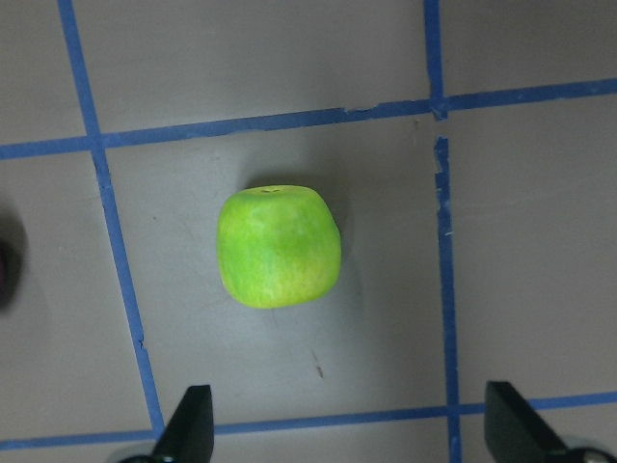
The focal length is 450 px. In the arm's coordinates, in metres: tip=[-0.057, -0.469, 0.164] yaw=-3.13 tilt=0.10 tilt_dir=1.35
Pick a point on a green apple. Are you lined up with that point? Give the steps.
Green apple: pixel (277, 231)
Going straight down, the gripper lands at: (336, 287)
Gap right in the picture ≈ -0.034 m
Gap up in the picture ≈ 0.037 m
Picture right, in the arm's axes = (cos(yaw), sin(yaw)) = (cos(-3.13), sin(-3.13)) = (-1.000, -0.012)
Picture up, in the arm's axes = (-sin(yaw), cos(yaw)) = (0.012, -1.000)
Move = gap right * picture right + gap up * picture up = -0.034 * (-1.000, -0.012) + 0.037 * (0.012, -1.000) = (0.034, -0.037) m
Target = tip + move = (-0.057, -0.469) + (0.034, -0.037) = (-0.023, -0.506) m
Length of the move = sqrt(0.034^2 + (-0.037)^2) = 0.050 m
Lined up (within 0.02 m)? 0.050 >= 0.02, so no
